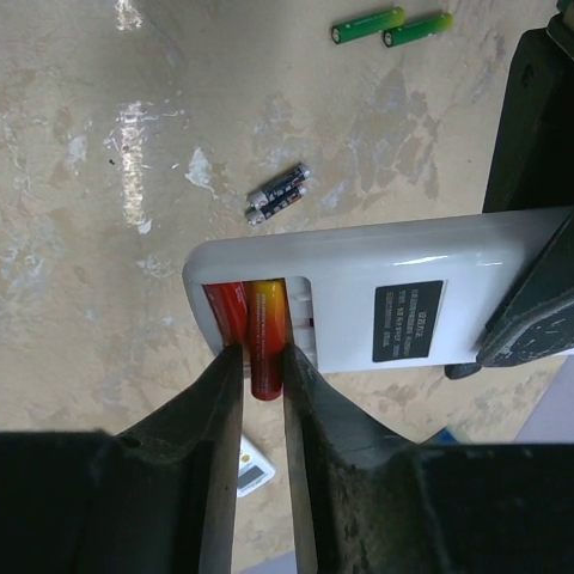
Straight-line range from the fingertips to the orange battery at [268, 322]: 0.02 metres.
